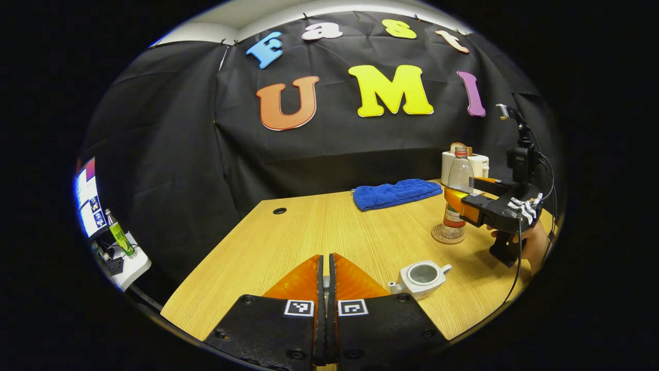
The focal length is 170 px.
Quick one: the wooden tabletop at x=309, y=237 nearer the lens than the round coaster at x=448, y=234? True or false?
False.
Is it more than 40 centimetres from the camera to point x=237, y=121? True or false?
True.
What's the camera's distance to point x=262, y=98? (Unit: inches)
25.0 inches.
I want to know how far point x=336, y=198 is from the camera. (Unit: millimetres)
669 millimetres.
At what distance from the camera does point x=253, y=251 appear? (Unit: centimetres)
35.2 centimetres.
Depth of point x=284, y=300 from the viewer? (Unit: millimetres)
68 millimetres.
